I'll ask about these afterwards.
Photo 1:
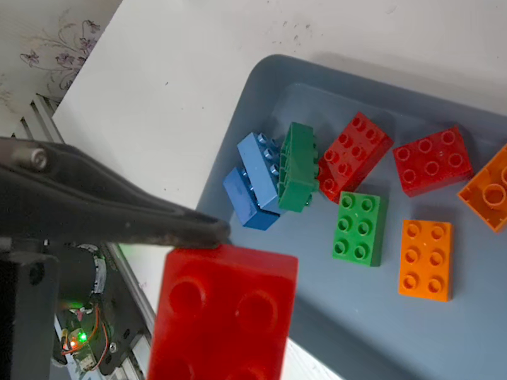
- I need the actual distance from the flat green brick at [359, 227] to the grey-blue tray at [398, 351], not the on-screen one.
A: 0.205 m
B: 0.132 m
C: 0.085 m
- C: 0.085 m
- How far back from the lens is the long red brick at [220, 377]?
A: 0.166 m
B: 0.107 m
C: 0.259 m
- B: 0.107 m
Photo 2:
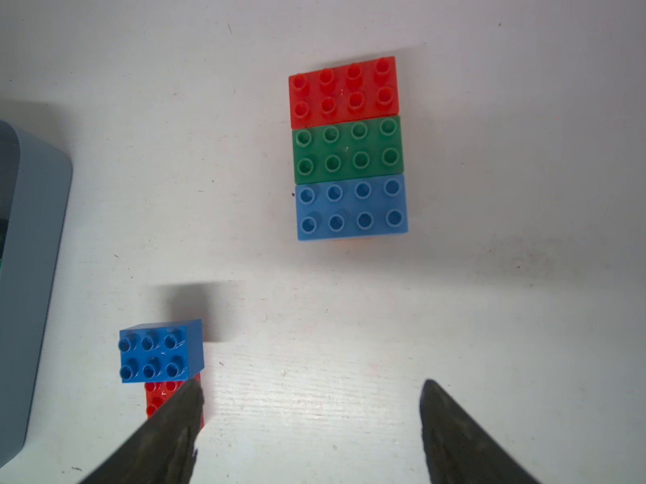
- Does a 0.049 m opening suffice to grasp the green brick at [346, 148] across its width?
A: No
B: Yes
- B: Yes
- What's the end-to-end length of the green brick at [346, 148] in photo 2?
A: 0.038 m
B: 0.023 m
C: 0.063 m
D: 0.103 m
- C: 0.063 m
